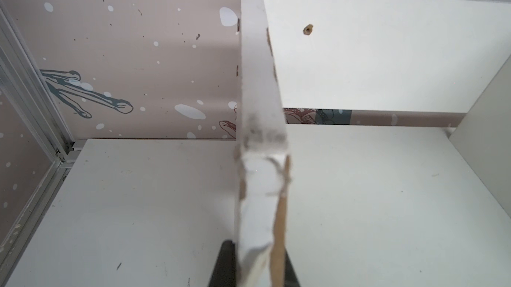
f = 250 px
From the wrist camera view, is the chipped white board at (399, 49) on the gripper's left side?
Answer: No
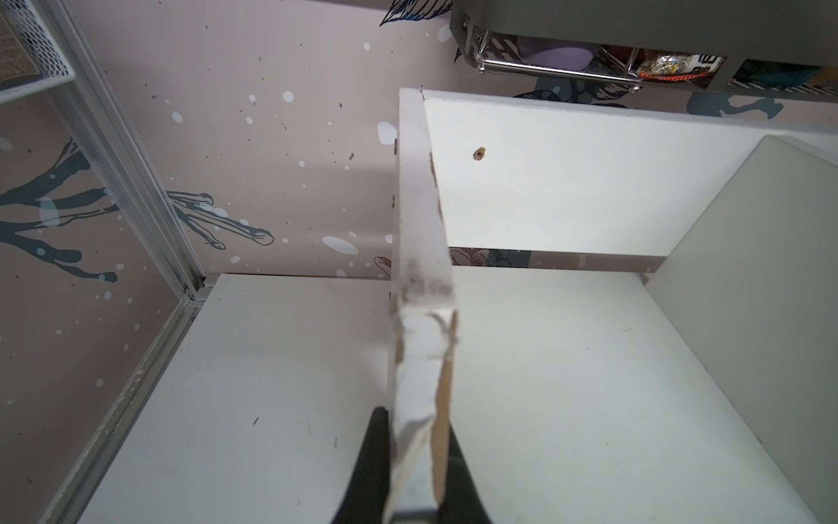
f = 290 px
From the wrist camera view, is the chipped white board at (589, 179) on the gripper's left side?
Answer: No
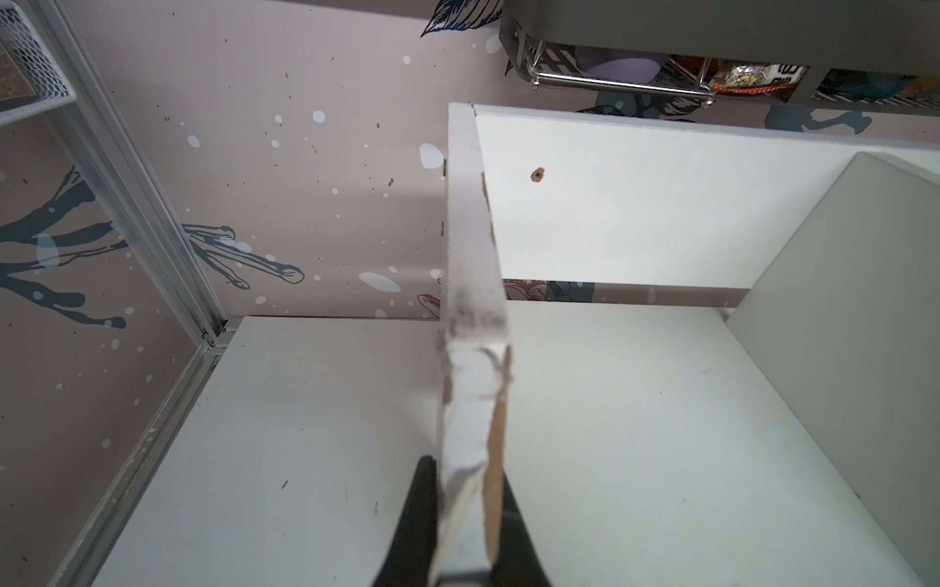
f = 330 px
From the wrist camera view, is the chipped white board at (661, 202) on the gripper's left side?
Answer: No
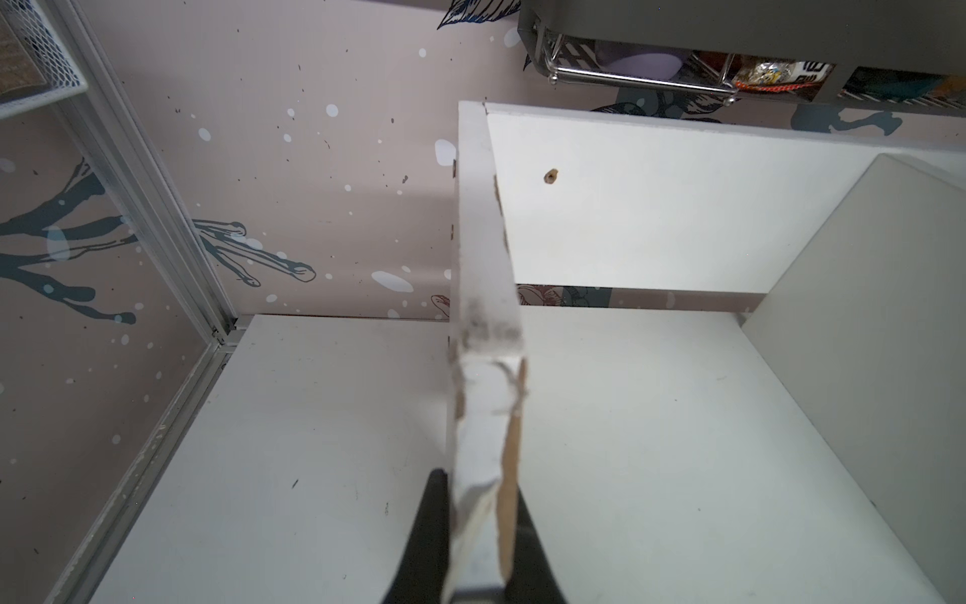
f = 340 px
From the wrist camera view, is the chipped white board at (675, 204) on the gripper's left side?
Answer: No
